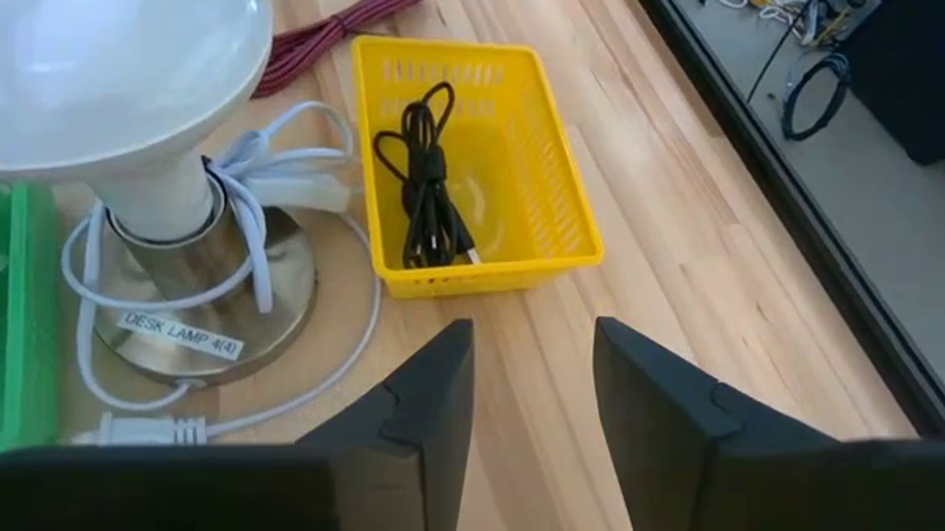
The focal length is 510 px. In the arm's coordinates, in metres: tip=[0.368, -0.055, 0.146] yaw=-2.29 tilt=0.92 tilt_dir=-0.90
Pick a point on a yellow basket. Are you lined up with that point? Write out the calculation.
Yellow basket: at (464, 273)
Spot straight below the gripper: (437, 456)
Error right in the picture: about 0.001 m
Error up in the picture: about 0.069 m
Picture right, in the arm's axes = (cos(yaw), sin(yaw)) = (cos(-2.29), sin(-2.29)) = (-0.659, -0.752)
Picture up, in the arm's axes = (-sin(yaw), cos(yaw)) = (0.752, -0.659)
Move = error right * picture right + error up * picture up = 0.001 * (-0.659, -0.752) + 0.069 * (0.752, -0.659) = (0.051, -0.046) m
New position = tip + move = (0.368, -0.055) + (0.051, -0.046) = (0.419, -0.101) m
Length of the move = sqrt(0.051^2 + (-0.046)^2) = 0.069 m
Lined up (within 0.02 m)? 0.069 >= 0.02, so no
